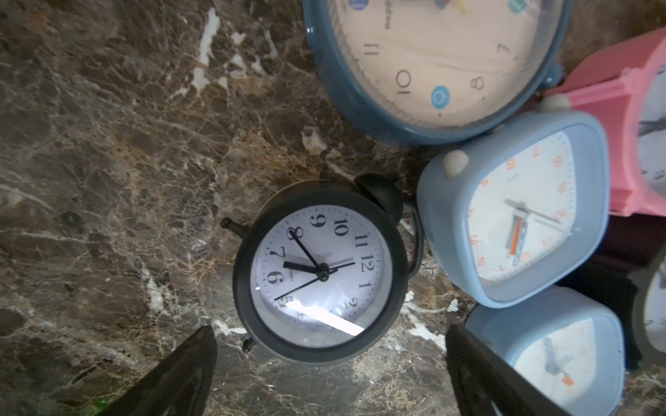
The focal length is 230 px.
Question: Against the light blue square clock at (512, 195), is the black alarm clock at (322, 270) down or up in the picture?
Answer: Down.

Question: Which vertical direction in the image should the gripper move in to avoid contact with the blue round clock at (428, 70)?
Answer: Down.

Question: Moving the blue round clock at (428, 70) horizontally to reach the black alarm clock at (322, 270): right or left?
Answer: Left.

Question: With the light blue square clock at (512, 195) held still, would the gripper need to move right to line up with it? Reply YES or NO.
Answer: YES.

